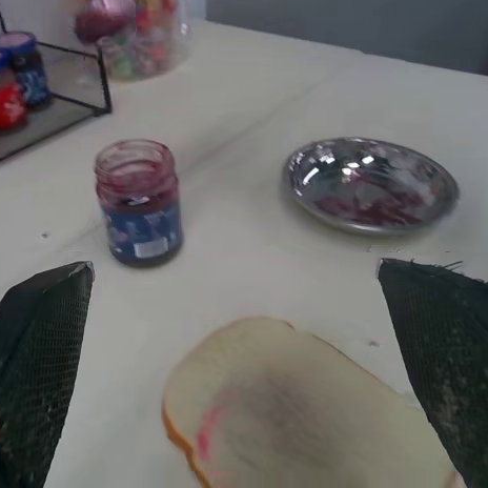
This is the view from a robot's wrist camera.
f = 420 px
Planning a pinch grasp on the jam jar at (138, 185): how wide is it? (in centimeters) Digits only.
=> 5.2
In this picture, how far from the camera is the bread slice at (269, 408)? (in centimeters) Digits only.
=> 21.8
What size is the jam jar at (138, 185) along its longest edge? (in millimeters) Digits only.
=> 90
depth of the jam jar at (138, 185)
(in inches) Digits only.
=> 10.6
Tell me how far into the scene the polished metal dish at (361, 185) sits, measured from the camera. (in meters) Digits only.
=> 0.364
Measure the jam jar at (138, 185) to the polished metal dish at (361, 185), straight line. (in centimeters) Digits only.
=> 20.5
